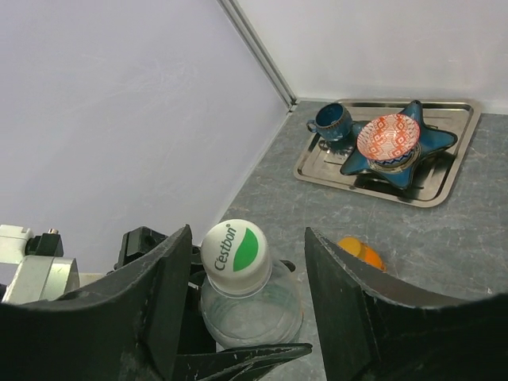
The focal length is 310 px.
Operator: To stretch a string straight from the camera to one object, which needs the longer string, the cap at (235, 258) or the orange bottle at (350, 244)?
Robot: The orange bottle.
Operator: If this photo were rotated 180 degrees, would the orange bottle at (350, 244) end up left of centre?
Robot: Yes.
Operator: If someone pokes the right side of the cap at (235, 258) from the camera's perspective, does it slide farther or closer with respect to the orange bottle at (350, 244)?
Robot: Farther.
